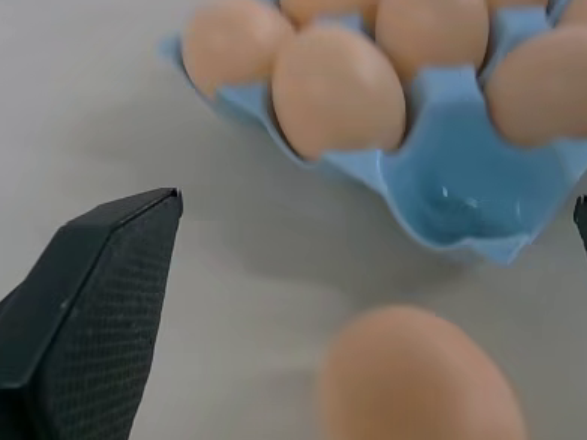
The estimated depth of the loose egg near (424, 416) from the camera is 10.7 cm.
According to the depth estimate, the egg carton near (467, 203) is 17.3 cm from the camera.
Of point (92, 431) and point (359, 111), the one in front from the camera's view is point (92, 431).
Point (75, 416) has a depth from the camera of 6.7 cm.
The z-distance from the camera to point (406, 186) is 16.7 cm.
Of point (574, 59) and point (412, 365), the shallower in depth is point (412, 365).
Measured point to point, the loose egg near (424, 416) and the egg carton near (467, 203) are 8.2 cm apart.
